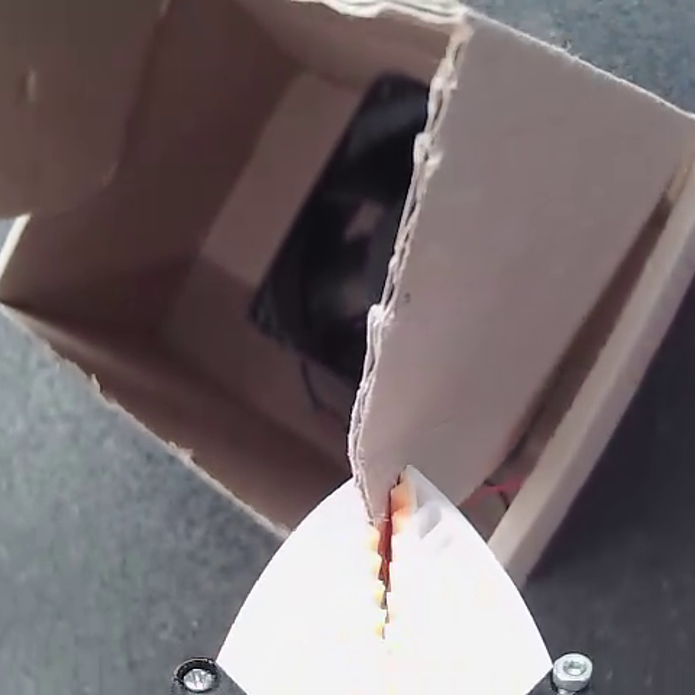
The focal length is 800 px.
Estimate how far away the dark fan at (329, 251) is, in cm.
26.4
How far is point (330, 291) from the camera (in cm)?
25.6
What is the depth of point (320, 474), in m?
0.248
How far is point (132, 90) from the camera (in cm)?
22.4
